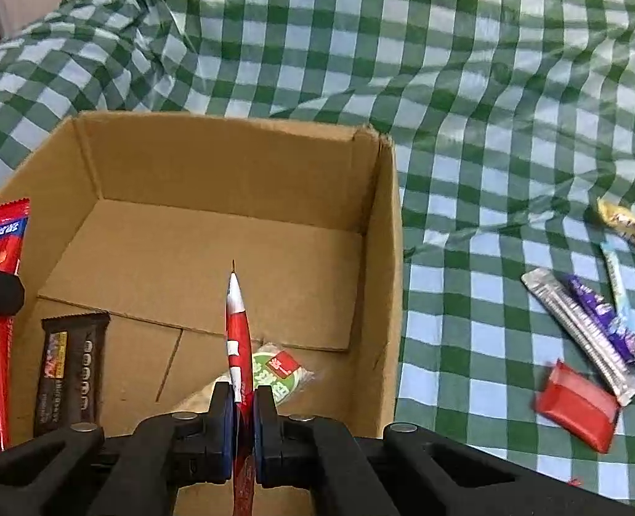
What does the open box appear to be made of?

Brown cardboard.

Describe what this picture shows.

A black gripper holds a thin packet over an open box with a couple of wrapped items inside, while more small packets lie to the right on a checked cloth.

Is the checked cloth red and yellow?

No, the checks are green and white.

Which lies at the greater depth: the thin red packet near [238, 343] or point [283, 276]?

point [283, 276]

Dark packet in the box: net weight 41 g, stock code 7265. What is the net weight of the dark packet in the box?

41 g

